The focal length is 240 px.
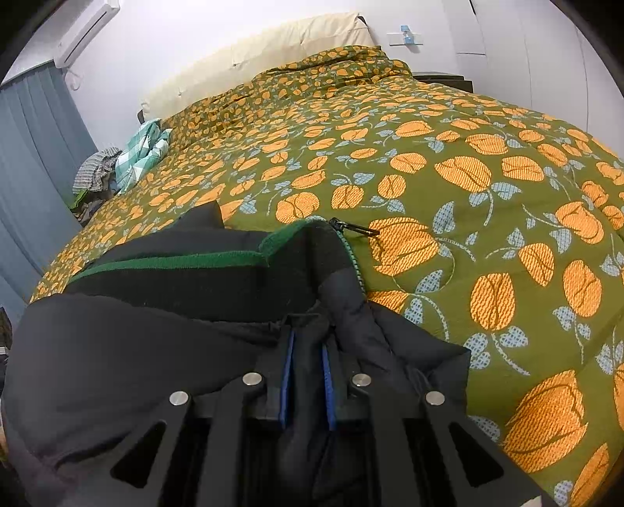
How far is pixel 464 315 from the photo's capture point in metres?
0.099

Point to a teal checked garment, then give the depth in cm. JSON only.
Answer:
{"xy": [144, 152], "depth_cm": 107.6}

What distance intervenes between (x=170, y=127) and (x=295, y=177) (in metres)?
1.528

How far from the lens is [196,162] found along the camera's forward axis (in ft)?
1.994

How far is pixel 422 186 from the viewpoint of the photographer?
167 mm

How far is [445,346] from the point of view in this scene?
0.293ft

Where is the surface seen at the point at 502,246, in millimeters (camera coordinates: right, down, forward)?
(116, -12, 108)

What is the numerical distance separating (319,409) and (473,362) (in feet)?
0.238

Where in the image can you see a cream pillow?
(269, 47)

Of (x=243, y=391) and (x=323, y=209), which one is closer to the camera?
(x=243, y=391)

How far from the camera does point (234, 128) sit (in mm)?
847

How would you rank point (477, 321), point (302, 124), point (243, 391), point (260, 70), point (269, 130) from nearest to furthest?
point (243, 391) → point (477, 321) → point (302, 124) → point (269, 130) → point (260, 70)

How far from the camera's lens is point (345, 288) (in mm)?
121

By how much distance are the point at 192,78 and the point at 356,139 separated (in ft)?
5.178

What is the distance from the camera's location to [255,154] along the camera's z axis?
369 millimetres

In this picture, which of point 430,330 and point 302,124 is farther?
point 302,124

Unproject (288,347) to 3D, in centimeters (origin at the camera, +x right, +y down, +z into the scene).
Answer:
(-0.8, 3.3, 9.4)

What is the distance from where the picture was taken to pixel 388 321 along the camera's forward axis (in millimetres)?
109

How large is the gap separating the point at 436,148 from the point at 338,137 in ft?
0.479

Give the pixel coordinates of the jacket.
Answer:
(117, 351)
